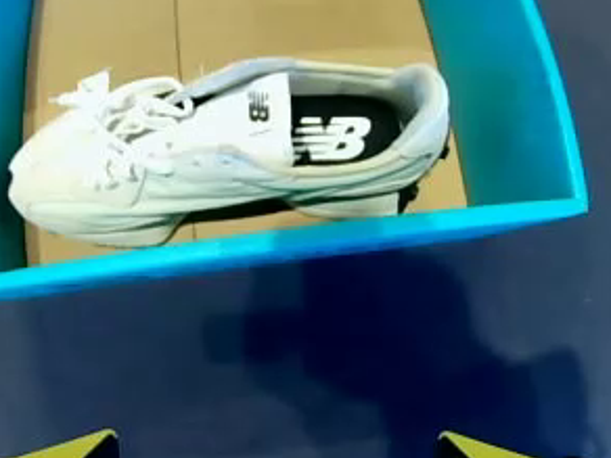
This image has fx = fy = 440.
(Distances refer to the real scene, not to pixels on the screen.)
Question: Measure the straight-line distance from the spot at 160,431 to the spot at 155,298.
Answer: Approx. 0.106 m

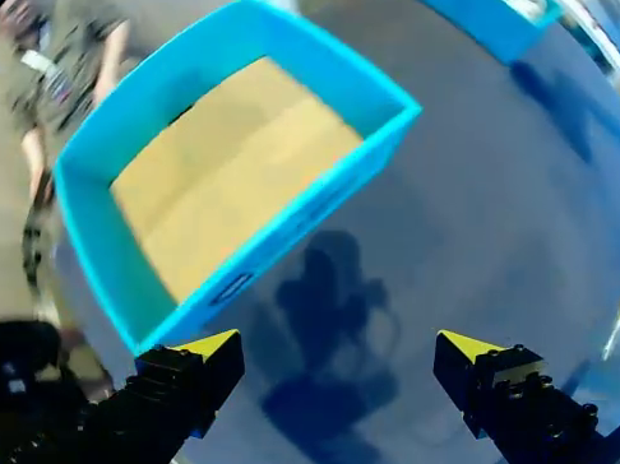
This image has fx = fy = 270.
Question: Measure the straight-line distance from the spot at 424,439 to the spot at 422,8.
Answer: Approx. 0.862 m

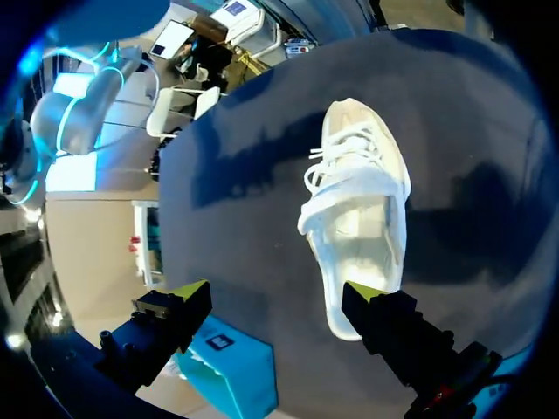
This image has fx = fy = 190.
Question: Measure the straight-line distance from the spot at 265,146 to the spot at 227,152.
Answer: Approx. 0.123 m

